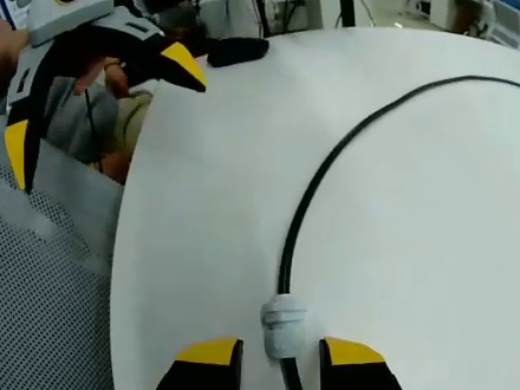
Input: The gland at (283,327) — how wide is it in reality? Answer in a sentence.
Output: The gland at (283,327) is roughly 2.2 centimeters across.
